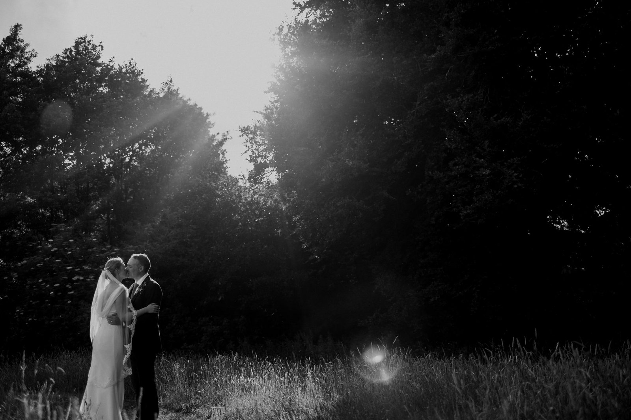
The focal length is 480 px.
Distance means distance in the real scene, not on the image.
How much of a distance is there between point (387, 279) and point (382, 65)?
18.2ft

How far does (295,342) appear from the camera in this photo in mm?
13844

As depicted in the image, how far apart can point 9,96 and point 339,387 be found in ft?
84.0

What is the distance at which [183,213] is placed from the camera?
17156mm

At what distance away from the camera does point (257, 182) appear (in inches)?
637

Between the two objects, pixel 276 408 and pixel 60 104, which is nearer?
pixel 276 408

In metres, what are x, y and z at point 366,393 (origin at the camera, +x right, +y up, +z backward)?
(0.55, -1.95, -5.15)

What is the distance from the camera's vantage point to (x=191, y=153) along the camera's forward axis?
2922 cm

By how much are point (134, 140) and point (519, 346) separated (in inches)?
1031

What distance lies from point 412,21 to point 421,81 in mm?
1657

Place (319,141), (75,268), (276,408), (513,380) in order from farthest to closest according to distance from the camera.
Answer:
(75,268), (319,141), (276,408), (513,380)

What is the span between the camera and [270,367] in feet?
26.9

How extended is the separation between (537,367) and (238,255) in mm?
11837

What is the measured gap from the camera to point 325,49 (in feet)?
43.9

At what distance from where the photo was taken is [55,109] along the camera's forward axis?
25.3 meters

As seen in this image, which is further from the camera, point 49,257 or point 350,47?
point 49,257

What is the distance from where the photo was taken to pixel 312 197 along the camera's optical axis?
13047mm

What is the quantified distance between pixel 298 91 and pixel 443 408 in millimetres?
10675

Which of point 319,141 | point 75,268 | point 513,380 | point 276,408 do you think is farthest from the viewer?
point 75,268

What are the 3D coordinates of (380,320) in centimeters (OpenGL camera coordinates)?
(173, -295, -1287)

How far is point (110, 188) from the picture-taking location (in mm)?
27250

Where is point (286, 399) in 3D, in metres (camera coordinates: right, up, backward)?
(-0.34, -2.28, -5.84)

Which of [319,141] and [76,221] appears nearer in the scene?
[319,141]
